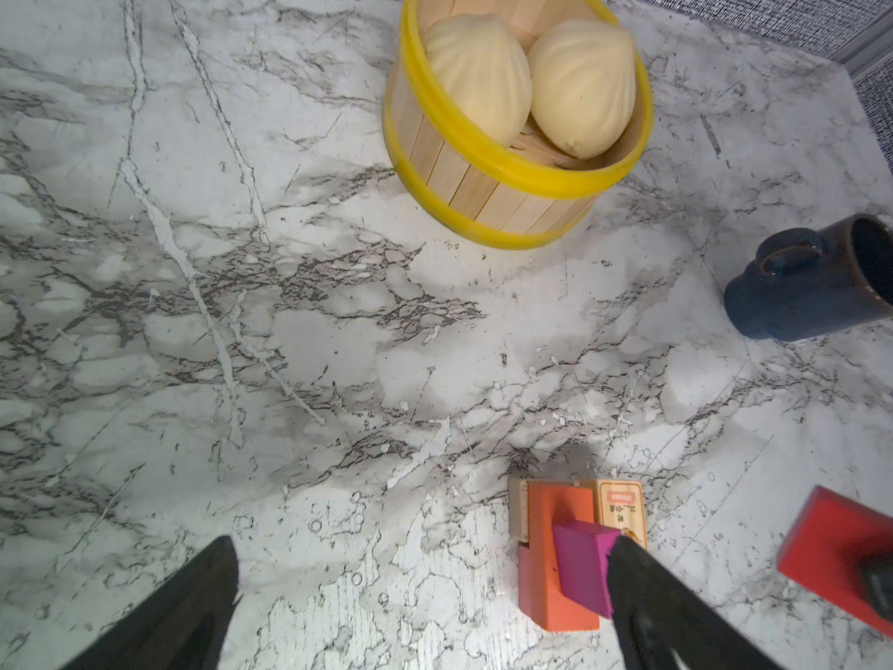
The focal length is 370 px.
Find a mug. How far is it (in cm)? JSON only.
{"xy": [834, 277], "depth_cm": 23.3}
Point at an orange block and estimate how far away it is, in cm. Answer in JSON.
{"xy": [555, 501], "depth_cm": 18.8}
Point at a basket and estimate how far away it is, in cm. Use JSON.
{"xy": [510, 199], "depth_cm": 21.1}
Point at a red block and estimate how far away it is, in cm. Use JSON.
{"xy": [841, 534], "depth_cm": 12.1}
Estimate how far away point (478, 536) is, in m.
0.202
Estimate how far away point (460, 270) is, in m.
0.241
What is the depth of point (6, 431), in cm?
15.9
